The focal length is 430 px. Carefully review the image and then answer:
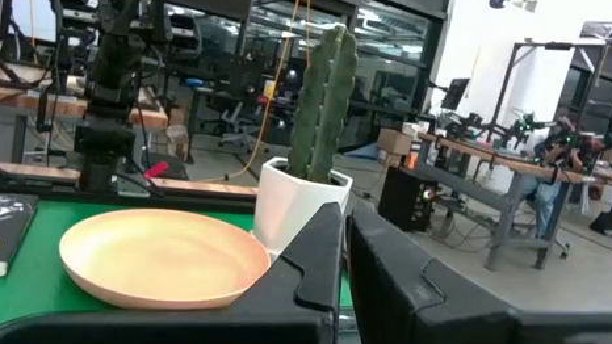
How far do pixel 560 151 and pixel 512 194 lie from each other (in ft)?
1.690

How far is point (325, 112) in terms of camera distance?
0.593 m

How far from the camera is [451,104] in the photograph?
431.8 cm

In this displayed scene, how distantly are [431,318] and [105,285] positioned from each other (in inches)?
17.81

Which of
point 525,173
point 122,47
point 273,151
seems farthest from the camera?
point 273,151

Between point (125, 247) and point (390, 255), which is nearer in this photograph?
point (390, 255)

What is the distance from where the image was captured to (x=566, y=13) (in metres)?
4.663

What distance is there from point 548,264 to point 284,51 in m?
3.486

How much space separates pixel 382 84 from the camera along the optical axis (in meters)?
5.678

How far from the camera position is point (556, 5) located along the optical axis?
15.476 feet

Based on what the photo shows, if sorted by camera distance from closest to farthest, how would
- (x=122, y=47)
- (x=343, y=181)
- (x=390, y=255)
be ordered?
(x=390, y=255), (x=122, y=47), (x=343, y=181)

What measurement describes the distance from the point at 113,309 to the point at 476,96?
5.324m

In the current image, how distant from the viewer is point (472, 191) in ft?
12.193

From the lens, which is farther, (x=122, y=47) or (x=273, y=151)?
(x=273, y=151)

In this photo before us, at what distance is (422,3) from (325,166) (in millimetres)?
5534

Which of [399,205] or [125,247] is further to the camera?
[399,205]

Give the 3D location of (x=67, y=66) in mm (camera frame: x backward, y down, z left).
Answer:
(-1709, -427, 960)

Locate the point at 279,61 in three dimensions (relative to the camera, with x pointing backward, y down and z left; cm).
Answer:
(-507.9, -133.2, 31.8)

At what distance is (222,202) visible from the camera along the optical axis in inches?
32.62

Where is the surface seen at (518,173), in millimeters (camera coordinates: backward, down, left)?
(-3411, 14, -1713)

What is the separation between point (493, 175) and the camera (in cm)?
382.5

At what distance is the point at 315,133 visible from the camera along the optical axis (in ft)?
1.975

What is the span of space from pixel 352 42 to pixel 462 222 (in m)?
4.338
